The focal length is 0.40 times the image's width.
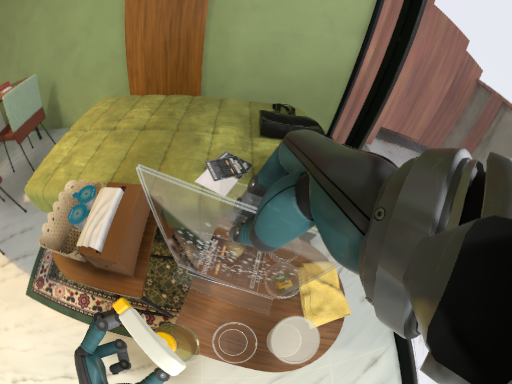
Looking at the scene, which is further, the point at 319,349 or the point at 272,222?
the point at 319,349

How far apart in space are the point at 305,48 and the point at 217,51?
2.176ft

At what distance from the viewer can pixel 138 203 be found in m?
0.465

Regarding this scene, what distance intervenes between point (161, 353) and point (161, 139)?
3.413 ft

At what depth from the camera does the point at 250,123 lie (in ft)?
4.074

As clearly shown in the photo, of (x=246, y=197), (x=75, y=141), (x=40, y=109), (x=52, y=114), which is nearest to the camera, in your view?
(x=246, y=197)

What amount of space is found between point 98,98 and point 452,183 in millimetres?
2205

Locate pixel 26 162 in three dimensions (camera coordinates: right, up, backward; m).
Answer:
(-2.314, 0.297, -1.093)

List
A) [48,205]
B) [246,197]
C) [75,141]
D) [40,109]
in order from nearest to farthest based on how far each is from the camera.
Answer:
[246,197] < [48,205] < [75,141] < [40,109]

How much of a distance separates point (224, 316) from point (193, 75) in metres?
1.587

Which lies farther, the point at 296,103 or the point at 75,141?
the point at 296,103

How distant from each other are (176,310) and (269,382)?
0.542m

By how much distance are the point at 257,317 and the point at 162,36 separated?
68.56 inches

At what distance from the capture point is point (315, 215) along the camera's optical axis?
79 mm

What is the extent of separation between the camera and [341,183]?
0.068 meters

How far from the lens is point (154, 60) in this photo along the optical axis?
1221 mm

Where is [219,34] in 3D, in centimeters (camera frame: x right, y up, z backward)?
(-26.3, 113.7, -115.3)

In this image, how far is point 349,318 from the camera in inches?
34.23

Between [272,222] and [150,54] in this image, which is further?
[150,54]

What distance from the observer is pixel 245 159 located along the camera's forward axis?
98.7cm

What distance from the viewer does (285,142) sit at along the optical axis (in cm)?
12.7

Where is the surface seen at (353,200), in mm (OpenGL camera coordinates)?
(32, -3, -61)

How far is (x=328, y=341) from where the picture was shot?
0.429m
